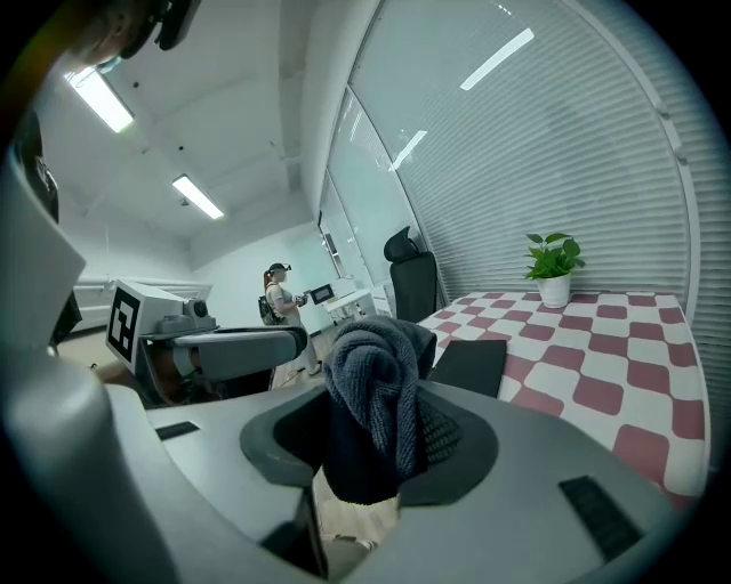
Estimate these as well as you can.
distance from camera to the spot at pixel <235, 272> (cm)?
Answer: About 332.0 centimetres
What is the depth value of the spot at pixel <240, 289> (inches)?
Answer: About 132.3 inches
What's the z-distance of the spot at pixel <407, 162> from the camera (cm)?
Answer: About 83.1 centimetres
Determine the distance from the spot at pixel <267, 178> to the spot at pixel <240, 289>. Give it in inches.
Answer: About 95.3 inches
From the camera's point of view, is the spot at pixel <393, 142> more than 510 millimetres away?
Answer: Yes
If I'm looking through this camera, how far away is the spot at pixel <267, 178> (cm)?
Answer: About 275.4 centimetres
